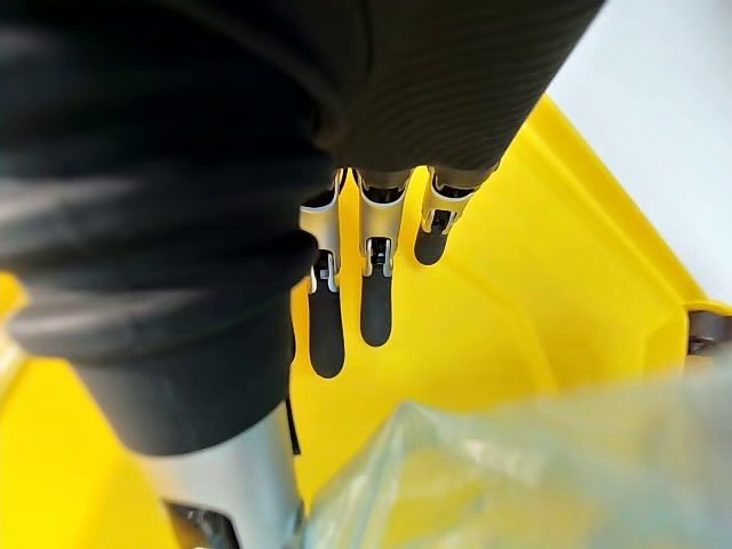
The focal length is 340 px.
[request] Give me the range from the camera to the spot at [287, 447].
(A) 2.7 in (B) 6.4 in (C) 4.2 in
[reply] (A)
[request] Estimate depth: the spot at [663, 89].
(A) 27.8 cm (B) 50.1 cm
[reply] (A)
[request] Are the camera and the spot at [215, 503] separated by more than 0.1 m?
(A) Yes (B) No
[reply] (B)
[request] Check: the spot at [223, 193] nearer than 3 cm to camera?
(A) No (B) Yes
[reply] (A)
